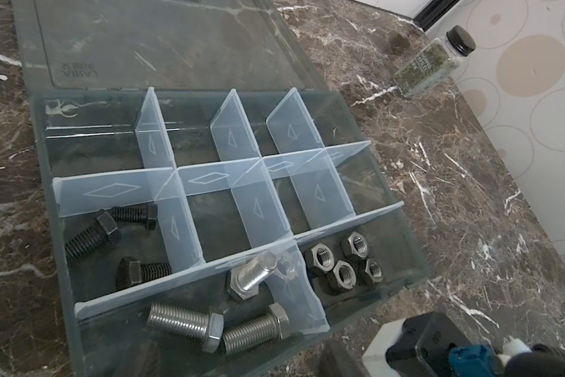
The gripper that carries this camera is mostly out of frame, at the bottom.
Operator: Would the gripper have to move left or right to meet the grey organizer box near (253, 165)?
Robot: right
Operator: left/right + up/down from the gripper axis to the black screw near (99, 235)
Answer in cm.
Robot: left: 9cm / down: 5cm
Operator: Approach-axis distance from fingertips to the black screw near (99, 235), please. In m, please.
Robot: 0.12m
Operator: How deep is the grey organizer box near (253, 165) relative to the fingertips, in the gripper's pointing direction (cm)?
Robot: 18cm
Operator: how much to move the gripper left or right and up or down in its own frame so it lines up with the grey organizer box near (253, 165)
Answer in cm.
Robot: right: 2cm / down: 3cm
